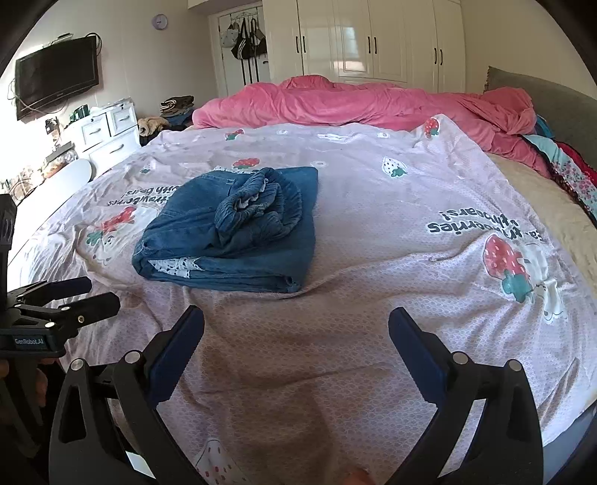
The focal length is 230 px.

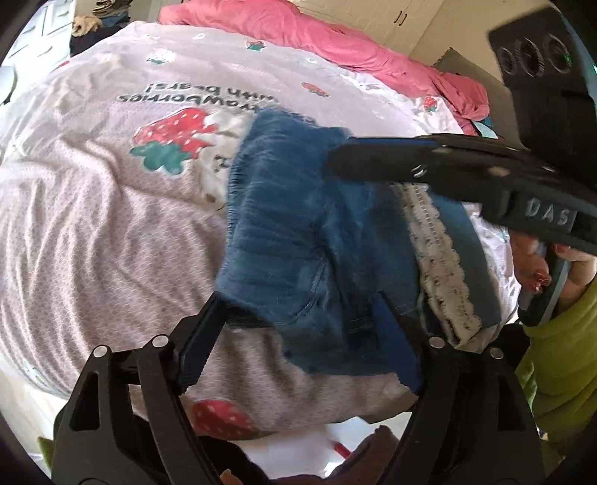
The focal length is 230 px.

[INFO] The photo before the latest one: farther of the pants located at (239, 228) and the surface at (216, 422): The pants located at (239, 228)
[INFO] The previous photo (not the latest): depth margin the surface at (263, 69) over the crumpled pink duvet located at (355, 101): 182 cm
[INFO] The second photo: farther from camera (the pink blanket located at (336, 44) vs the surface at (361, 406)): The pink blanket located at (336, 44)
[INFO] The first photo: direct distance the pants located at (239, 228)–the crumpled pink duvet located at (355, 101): 74 cm
